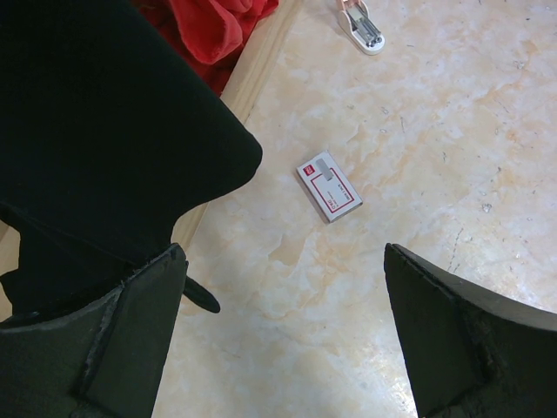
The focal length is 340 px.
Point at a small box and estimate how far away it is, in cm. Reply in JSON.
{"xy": [322, 176], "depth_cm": 35.3}
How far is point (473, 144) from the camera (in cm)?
35.2
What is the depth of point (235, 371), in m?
0.325
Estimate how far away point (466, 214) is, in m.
0.334
